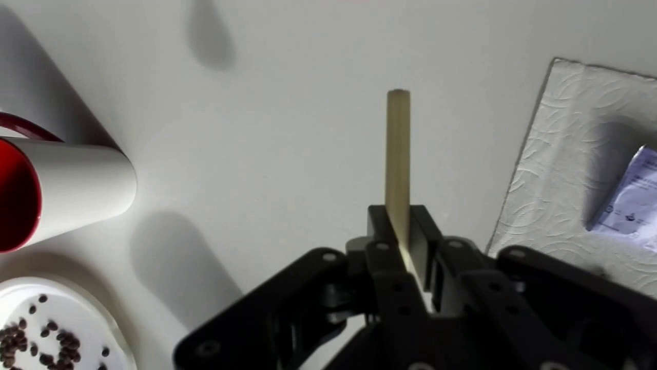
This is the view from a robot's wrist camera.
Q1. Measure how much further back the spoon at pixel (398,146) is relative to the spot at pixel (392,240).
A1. 0.028 metres, approximately.

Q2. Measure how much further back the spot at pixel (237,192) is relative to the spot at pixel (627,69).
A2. 0.078 metres, approximately.

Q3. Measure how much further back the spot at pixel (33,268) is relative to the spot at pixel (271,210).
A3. 0.064 metres, approximately.

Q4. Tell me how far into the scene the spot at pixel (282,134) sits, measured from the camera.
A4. Maybe 0.342 metres.

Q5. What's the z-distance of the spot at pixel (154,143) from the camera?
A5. Its depth is about 0.369 metres.

